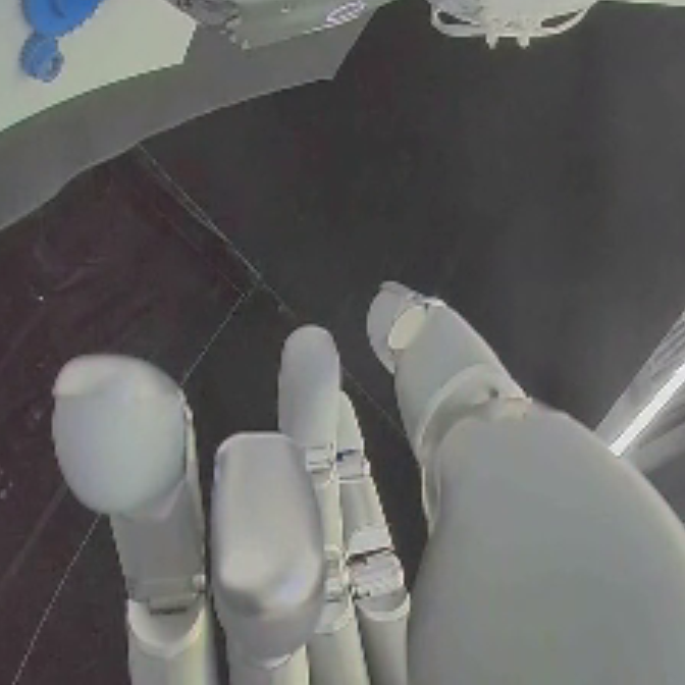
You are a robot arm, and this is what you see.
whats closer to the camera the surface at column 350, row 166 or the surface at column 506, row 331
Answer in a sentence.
The closer one is the surface at column 350, row 166.
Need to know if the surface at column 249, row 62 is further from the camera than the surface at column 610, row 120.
No.
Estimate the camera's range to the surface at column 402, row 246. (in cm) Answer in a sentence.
That's 92.8 cm.
